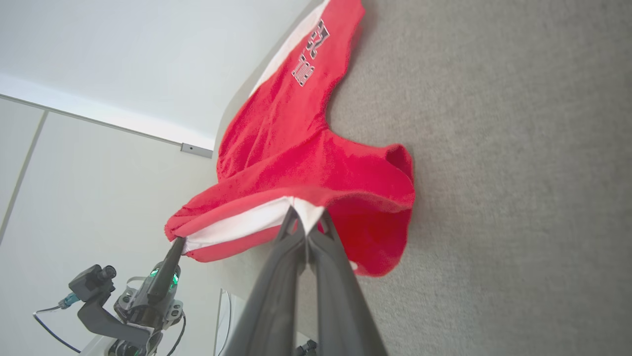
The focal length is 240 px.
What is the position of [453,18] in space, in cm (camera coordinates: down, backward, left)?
(-14.7, -19.1, -11.1)

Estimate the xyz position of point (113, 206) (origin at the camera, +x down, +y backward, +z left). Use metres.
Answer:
(0.032, -0.925, 0.797)

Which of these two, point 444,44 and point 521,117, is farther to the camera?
point 444,44

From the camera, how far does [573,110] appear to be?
11.9 centimetres

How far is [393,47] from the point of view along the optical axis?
23.7cm

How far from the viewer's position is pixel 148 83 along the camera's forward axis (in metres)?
0.782

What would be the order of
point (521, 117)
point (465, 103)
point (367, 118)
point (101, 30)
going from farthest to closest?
point (101, 30)
point (367, 118)
point (465, 103)
point (521, 117)

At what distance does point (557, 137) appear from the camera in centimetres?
12.3

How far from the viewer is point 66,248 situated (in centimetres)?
83.3

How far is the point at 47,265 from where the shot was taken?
0.817m

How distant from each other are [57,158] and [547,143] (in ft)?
4.206

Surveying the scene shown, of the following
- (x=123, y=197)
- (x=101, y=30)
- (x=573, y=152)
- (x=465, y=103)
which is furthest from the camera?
(x=123, y=197)

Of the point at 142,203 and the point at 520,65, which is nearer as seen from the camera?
the point at 520,65

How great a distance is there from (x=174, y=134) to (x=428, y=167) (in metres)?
1.145

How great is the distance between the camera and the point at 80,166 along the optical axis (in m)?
0.873

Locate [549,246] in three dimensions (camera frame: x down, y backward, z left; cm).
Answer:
(2.5, -11.7, -11.7)

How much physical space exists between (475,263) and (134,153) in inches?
47.35

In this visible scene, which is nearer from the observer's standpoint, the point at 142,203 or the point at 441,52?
the point at 441,52

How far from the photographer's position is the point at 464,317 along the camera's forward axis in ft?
0.462

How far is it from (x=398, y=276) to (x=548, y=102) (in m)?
0.140

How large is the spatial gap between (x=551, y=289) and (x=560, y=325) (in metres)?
0.016

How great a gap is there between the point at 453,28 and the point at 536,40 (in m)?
0.068

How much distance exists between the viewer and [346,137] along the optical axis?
261 millimetres
